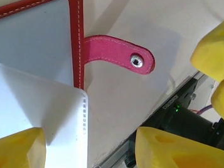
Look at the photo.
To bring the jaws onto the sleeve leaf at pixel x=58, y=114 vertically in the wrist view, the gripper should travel 0.01 m up.
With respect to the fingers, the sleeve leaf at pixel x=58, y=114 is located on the left.
